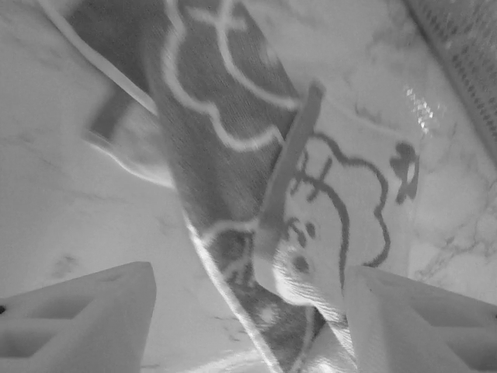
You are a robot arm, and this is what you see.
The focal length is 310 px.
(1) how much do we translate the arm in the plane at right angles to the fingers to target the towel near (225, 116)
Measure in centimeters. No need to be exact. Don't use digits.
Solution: Left: two centimetres and up: two centimetres.
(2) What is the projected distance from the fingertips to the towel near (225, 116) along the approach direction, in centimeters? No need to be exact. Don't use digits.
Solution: Eleven centimetres.
